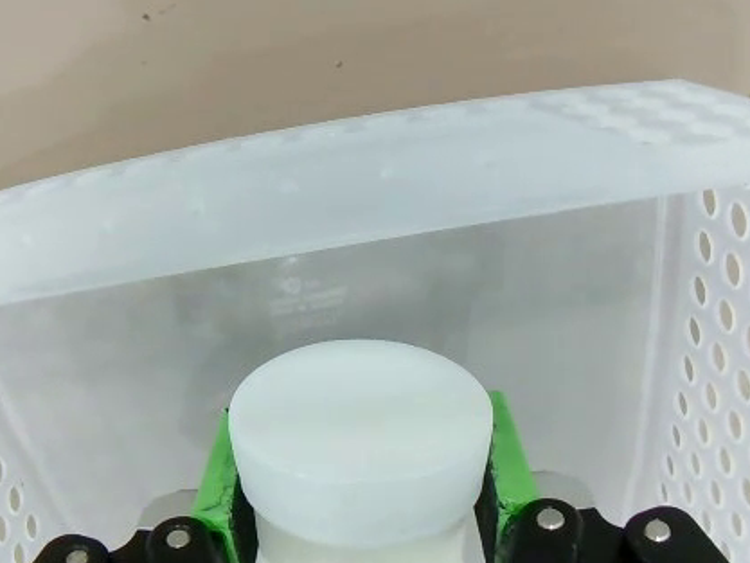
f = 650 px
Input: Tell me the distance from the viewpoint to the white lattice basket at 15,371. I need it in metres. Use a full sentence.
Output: The estimated depth of the white lattice basket at 15,371 from the camera is 0.159 metres.
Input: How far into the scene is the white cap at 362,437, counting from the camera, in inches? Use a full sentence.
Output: The white cap at 362,437 has a depth from the camera of 4.7 inches.
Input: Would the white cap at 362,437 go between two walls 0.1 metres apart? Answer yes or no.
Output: yes
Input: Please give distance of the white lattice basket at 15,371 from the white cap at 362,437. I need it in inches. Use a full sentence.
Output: The white cap at 362,437 lies at a distance from the white lattice basket at 15,371 of about 4.0 inches.
